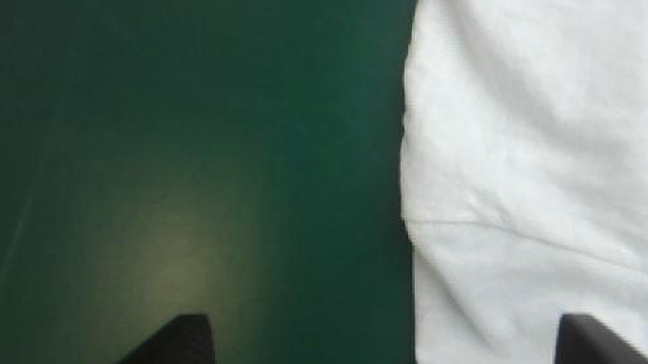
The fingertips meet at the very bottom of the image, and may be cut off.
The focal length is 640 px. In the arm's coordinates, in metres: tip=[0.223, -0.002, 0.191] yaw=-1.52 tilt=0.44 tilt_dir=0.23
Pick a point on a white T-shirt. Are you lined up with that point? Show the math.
White T-shirt: pixel (601, 148)
Where the gripper would land: (413, 299)
Gap right in the picture: about 0.066 m
Gap up in the picture: about 0.050 m
Picture right, in the arm's axes = (cos(yaw), sin(yaw)) = (cos(-1.52), sin(-1.52)) = (0.051, -0.999)
Picture up, in the arm's axes = (-sin(yaw), cos(yaw)) = (0.999, 0.051)
Move = gap right * picture right + gap up * picture up = 0.066 * (0.051, -0.999) + 0.050 * (0.999, 0.051) = (0.053, -0.063) m
Target = tip + move = (0.223, -0.002) + (0.053, -0.063) = (0.276, -0.065) m
Length of the move = sqrt(0.053^2 + (-0.063)^2) = 0.082 m
Lined up (within 0.02 m)? 0.082 >= 0.02, so no
